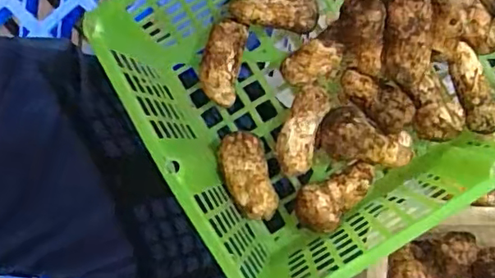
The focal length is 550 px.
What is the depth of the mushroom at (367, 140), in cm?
40.3
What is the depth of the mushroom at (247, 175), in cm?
40.7
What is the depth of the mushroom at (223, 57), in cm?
41.6
